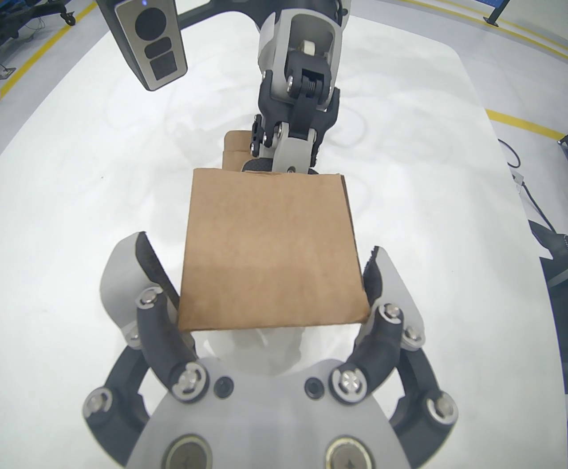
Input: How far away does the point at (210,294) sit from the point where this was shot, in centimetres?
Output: 8.9 cm
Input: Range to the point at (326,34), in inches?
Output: 4.5 in
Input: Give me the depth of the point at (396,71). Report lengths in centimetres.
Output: 31.3 cm
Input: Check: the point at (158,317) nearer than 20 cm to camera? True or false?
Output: true
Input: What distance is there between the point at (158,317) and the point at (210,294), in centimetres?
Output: 2.2 cm
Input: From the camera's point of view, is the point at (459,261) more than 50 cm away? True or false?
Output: false
